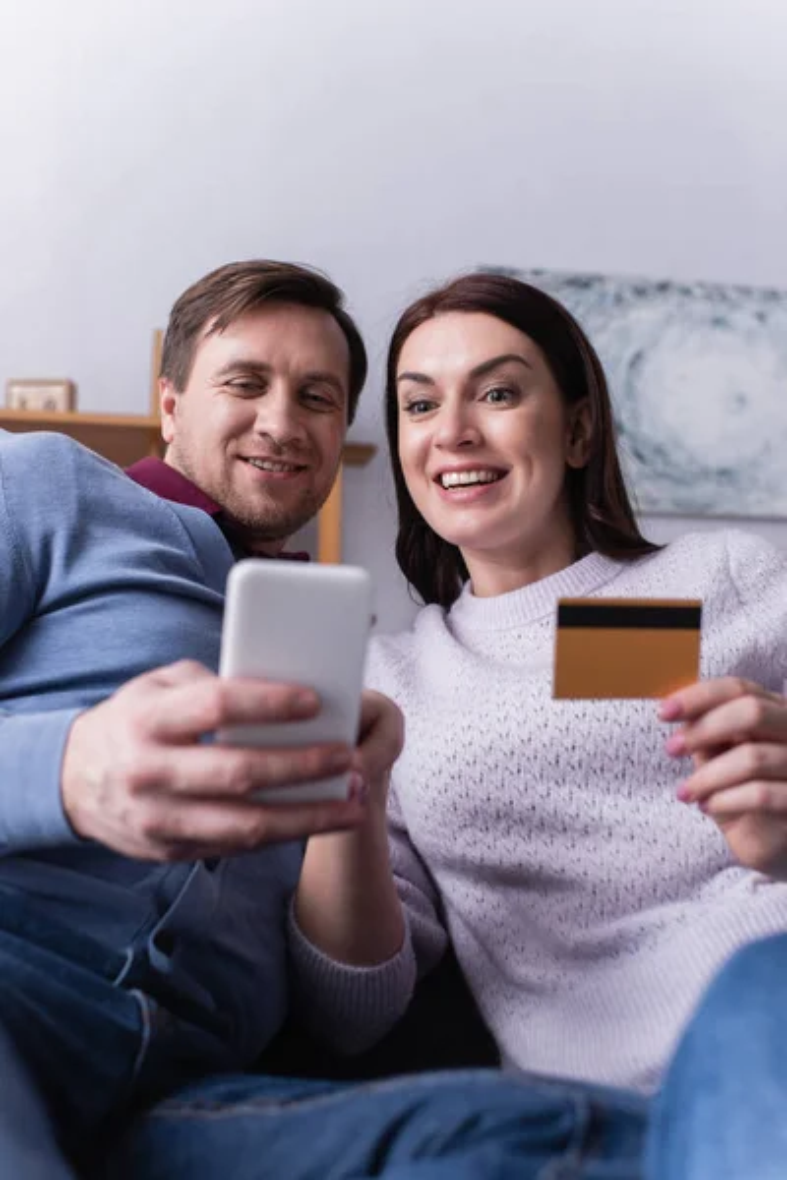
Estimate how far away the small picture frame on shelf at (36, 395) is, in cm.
278.1
